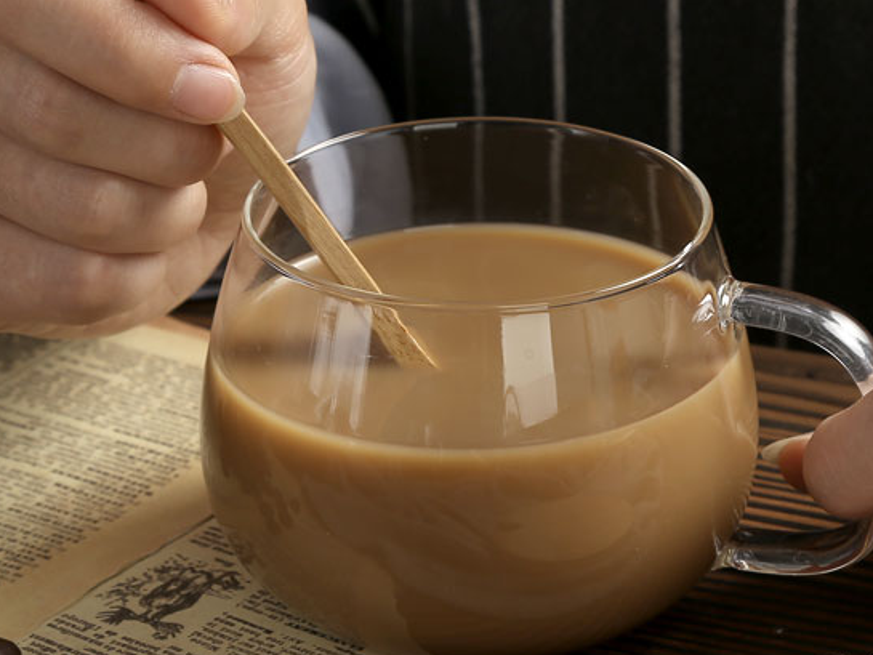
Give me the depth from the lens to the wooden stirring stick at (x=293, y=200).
484 mm
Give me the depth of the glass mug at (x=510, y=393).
456 mm
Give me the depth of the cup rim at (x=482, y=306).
449 mm
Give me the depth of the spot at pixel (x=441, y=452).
456 mm
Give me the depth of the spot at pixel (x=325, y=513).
467 mm
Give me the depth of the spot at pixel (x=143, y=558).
528 mm
